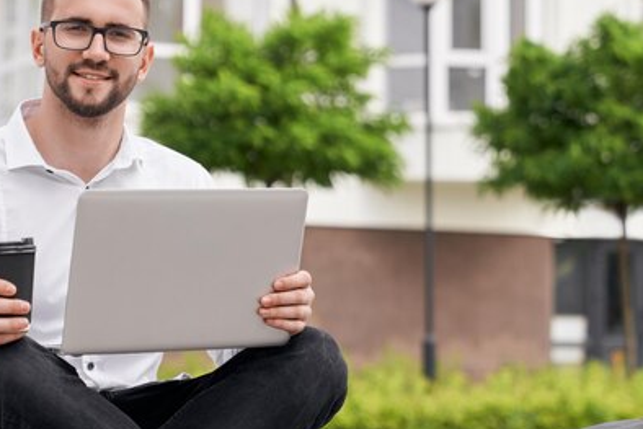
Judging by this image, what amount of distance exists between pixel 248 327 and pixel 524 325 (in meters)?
20.4

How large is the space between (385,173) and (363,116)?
2.25ft

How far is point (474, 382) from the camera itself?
22.7 metres

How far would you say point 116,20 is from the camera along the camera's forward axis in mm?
4203

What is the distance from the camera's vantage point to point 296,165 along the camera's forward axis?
17.4 meters

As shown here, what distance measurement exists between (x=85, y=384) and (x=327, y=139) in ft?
44.4

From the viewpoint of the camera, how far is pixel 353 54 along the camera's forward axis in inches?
699

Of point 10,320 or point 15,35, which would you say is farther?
point 15,35

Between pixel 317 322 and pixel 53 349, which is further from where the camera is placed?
pixel 317 322

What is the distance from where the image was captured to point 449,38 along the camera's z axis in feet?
76.2

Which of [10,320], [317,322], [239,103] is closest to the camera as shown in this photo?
[10,320]

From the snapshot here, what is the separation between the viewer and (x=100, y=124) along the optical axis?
4259 mm

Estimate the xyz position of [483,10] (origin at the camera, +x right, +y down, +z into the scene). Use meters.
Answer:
(2.13, -2.68, 23.42)

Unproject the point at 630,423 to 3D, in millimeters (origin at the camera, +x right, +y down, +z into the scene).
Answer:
(793, 535, 4561)

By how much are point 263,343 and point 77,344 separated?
1.44 ft

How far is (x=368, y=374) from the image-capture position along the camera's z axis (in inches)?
698

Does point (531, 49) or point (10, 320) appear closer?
point (10, 320)

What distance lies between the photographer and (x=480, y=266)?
23.7 meters

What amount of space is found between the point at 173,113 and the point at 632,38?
509cm

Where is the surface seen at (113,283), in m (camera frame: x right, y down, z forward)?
(-0.44, 0.15, 3.78)

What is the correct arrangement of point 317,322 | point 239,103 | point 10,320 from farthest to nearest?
point 317,322
point 239,103
point 10,320

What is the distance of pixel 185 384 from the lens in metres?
4.20

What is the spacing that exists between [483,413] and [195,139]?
386 cm
